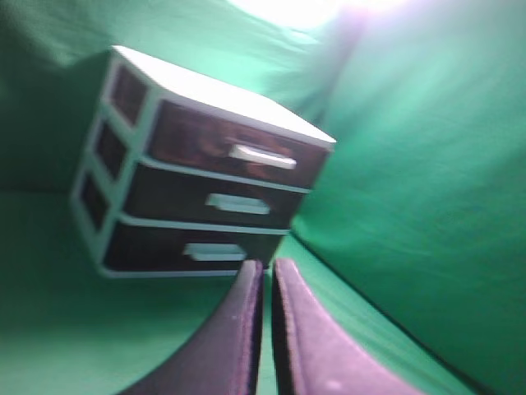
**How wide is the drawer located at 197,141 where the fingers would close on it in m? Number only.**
0.078

